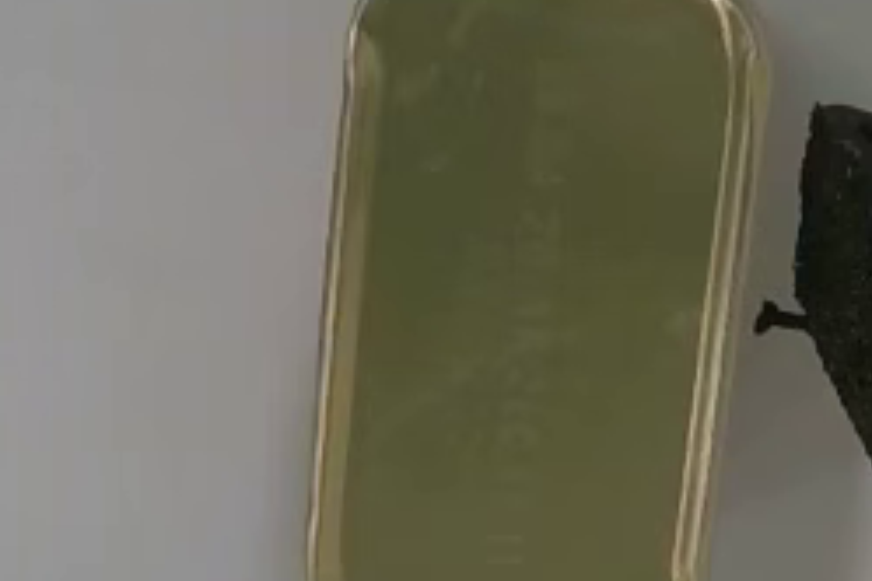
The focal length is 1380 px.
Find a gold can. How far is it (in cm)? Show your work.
Position in the image: (551, 127)
Edge pixels: (328, 289), (736, 330)
Apparent size = sqrt((736 - 328)^2 + (330 - 289)^2) = 410 px
Real size: about 5.1 cm
Distance from the camera = focal length * real size / apparent size = 1380 * 5.1 / 410 = 17.2 cm
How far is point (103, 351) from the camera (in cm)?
23.2
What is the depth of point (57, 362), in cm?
23.3
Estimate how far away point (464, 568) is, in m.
0.175
